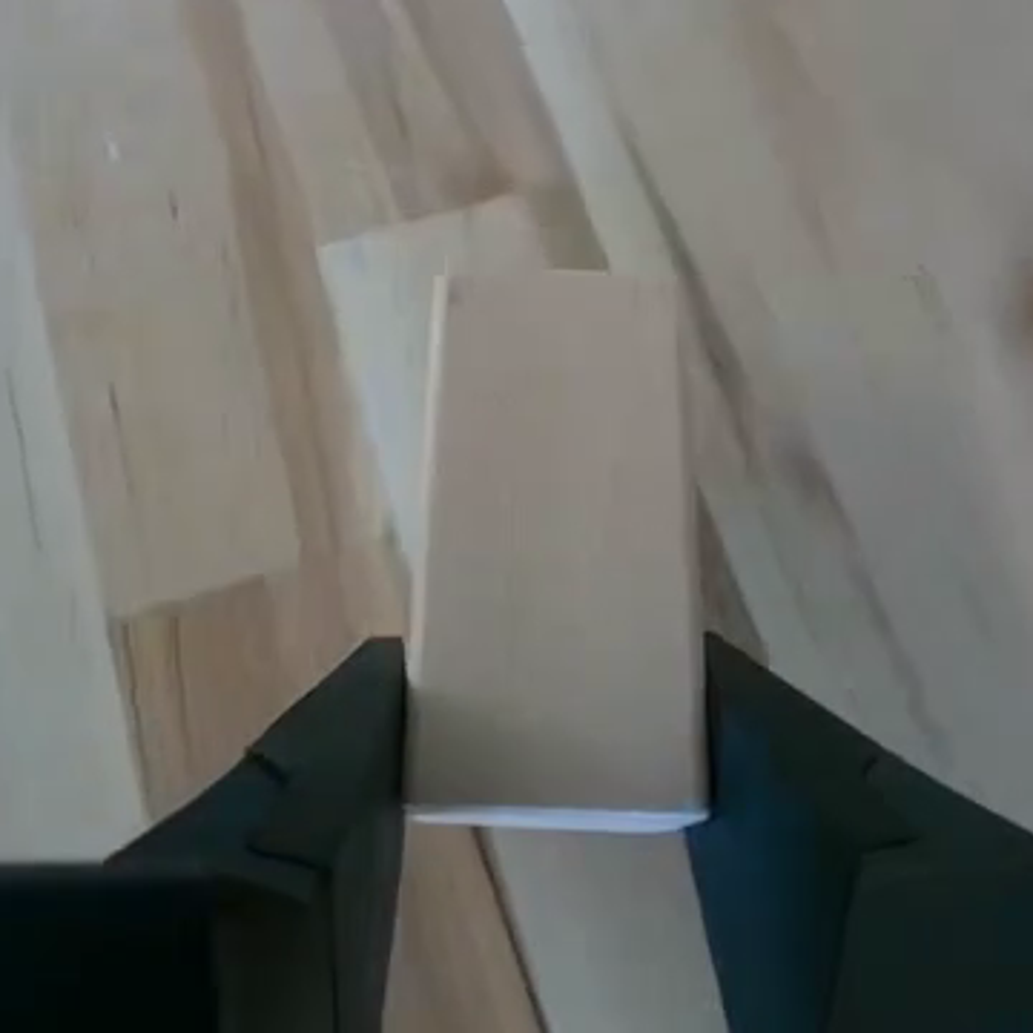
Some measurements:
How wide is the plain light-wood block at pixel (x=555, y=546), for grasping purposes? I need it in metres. 0.028 metres
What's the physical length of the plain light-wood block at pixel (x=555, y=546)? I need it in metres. 0.061 metres
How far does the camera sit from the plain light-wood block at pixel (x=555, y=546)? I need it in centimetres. 9.5 centimetres
